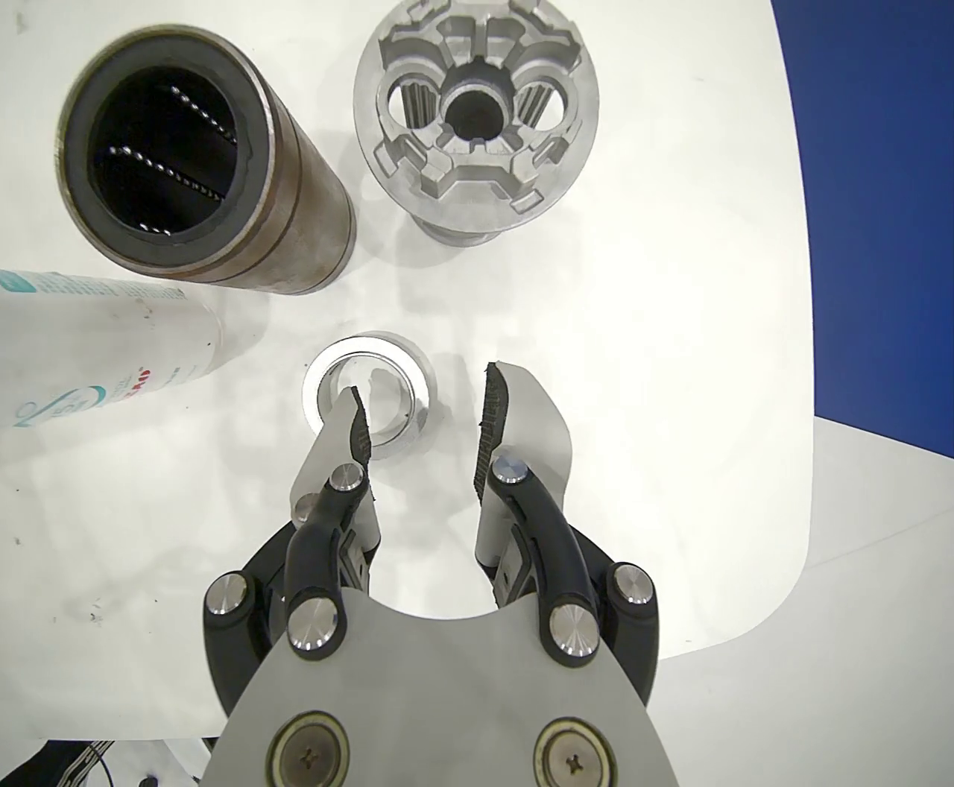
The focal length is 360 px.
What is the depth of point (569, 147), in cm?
8.2
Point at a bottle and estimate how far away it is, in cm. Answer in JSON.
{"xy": [80, 343], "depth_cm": 8.4}
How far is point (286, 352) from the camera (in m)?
0.146
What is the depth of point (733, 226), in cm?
14.2
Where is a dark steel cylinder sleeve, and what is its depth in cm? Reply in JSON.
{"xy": [187, 173], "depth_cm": 9.4}
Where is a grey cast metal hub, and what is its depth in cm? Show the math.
Position in the image: (468, 159)
Endpoints: (355, 122), (596, 122)
Size in the image = 596 − 355 = 241 px
Real size ≈ 5.8 cm
Depth = focal length × real size ÷ size in the image = 360 × 5.8 ÷ 241 = 8.7 cm
